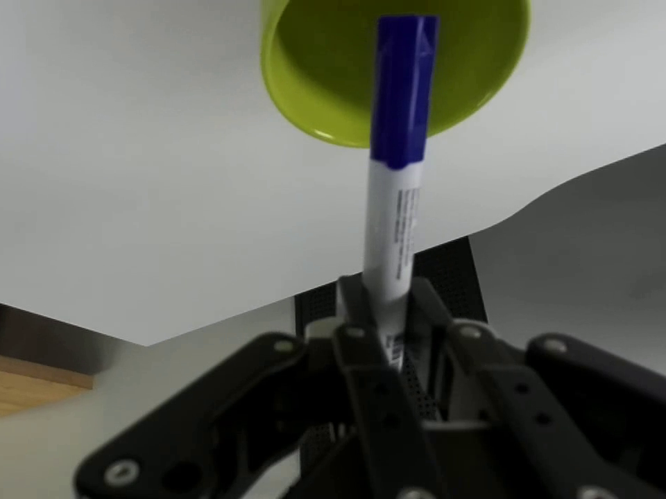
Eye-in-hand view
Find how much deeper the surface at <0, 124> is than the surface at <418, 335> in this image. The depth of the surface at <0, 124> exceeds that of the surface at <418, 335> by 15.2 centimeters.
Find how much deeper the surface at <61, 464> is than the surface at <386, 54> in this image. The depth of the surface at <61, 464> exceeds that of the surface at <386, 54> by 96.1 centimeters.
Find how much deeper the surface at <205, 235> is than the surface at <171, 427> in this image. The depth of the surface at <205, 235> exceeds that of the surface at <171, 427> by 34.6 centimeters.
What depth does the camera see the surface at <215, 334> at? Along the camera's viewing axis, the surface at <215, 334> is 98.9 centimeters out.
what is distance between the surface at <418, 335> and the surface at <171, 427> The estimated distance from the surface at <171, 427> to the surface at <418, 335> is 8.0 centimeters.
